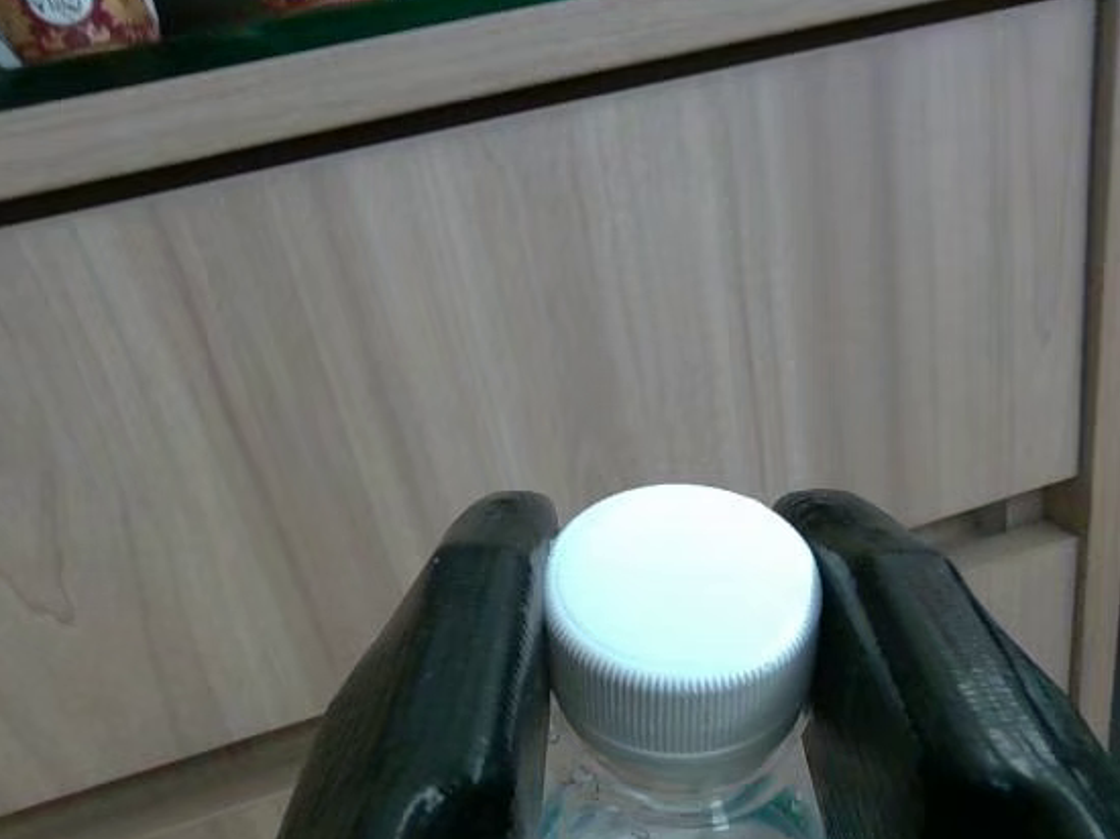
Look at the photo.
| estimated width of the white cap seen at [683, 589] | 2.4 centimetres |
